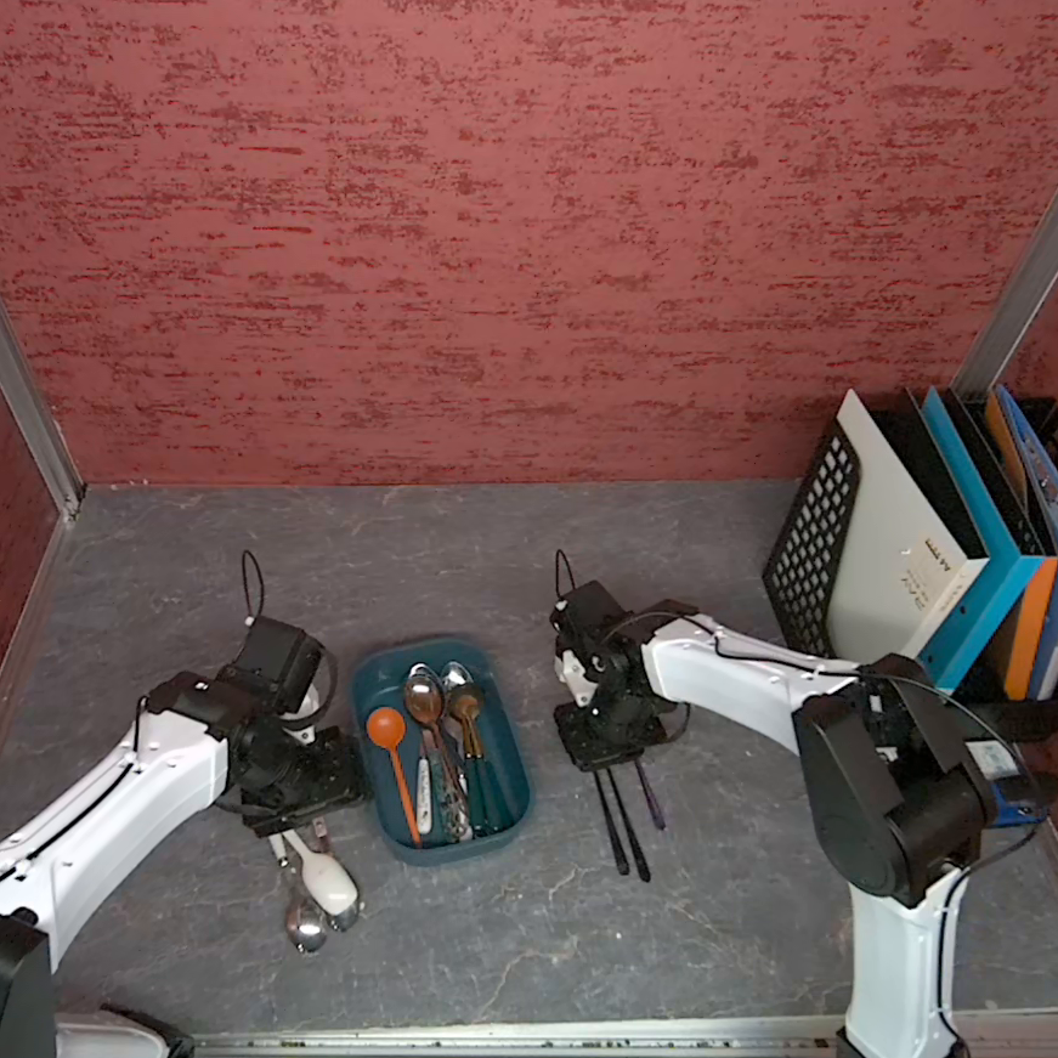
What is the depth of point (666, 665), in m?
0.70
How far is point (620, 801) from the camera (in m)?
0.94
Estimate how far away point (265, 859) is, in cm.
89.5
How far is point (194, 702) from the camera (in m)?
0.61
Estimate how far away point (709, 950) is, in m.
0.85
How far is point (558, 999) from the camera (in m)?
0.82
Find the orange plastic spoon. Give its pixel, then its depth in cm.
(388, 729), 98.1 cm
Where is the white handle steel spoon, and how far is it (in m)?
(425, 696), 0.990 m
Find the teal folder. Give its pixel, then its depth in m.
(1010, 561), 0.767 m
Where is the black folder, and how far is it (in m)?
(905, 419), 0.889 m
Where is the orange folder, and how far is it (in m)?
(1020, 686), 0.931 m
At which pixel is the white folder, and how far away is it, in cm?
(903, 555), 82.9 cm
